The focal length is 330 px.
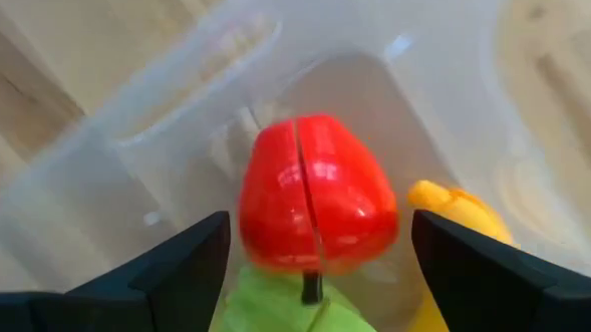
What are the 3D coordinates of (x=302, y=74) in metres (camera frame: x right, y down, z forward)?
(0.003, -0.042, 0.150)

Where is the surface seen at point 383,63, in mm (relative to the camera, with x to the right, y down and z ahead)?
(40, -46, 147)

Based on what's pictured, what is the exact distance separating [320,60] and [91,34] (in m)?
0.110

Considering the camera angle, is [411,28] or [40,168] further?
[40,168]

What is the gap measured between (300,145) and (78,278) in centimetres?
15.7

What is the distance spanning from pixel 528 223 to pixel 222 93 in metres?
0.159

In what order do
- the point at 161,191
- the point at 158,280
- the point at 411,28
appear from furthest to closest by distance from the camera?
the point at 161,191 → the point at 411,28 → the point at 158,280

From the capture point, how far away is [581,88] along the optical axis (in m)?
0.143

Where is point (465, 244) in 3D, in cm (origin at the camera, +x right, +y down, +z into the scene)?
(4.1, 1.9, 7.8)

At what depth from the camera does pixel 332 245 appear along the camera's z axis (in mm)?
99

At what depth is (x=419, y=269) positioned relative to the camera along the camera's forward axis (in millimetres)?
159

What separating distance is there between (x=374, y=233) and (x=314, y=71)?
0.081 metres

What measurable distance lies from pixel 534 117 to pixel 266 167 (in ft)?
0.413

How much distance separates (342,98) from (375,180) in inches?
2.15

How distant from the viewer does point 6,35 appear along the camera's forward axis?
156 mm

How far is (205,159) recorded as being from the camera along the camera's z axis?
161mm

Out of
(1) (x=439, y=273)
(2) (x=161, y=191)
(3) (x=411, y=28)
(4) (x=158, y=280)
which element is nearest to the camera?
(4) (x=158, y=280)

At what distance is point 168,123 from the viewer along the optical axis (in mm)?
158

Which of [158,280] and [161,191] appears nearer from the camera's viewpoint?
[158,280]

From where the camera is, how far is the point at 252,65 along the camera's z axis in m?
0.151

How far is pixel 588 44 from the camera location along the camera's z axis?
14.0cm

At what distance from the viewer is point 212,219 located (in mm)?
98

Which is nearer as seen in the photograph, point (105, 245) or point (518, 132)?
point (518, 132)
